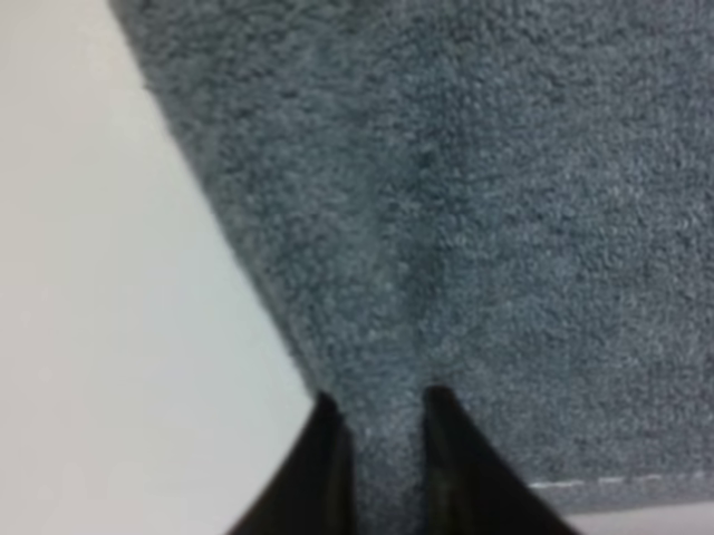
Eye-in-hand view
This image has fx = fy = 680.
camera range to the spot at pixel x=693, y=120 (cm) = 10.7
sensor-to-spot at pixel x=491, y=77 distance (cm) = 10.7
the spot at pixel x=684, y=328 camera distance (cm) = 11.5
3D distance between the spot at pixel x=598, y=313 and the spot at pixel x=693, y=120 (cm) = 3.4
